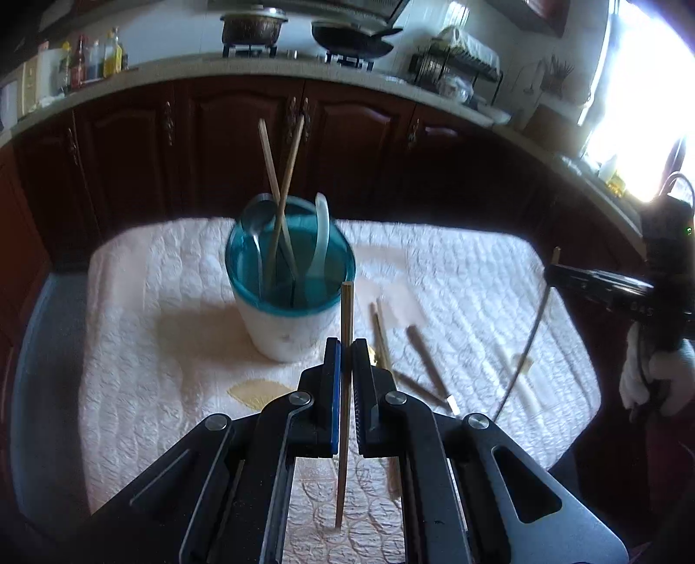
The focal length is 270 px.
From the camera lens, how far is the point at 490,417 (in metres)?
0.281

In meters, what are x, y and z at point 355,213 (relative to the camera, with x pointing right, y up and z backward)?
(0.048, 0.290, -1.073)

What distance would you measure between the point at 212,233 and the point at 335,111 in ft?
2.108

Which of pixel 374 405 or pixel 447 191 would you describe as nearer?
pixel 374 405

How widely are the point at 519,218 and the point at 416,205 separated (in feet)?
1.493

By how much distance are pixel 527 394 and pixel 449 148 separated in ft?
3.139

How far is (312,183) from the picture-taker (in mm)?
914

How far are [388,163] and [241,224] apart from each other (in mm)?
841

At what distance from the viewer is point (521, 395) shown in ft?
1.016

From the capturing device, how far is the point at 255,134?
714mm

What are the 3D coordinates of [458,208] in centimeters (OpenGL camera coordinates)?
(54.3, 35.8, -115.5)

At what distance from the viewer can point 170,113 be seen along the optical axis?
550 mm

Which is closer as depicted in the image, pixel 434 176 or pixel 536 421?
pixel 536 421

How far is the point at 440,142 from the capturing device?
35.44 inches

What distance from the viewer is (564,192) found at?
628mm

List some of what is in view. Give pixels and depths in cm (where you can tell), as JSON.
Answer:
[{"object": "long pale stick", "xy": [382, 336], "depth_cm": 34.0}, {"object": "white quilted cloth", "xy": [152, 347], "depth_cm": 24.4}, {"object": "pale bamboo chopstick", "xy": [345, 390]}, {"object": "cup", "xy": [289, 303]}]

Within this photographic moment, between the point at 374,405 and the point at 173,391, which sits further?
the point at 173,391

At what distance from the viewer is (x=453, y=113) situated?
0.807m
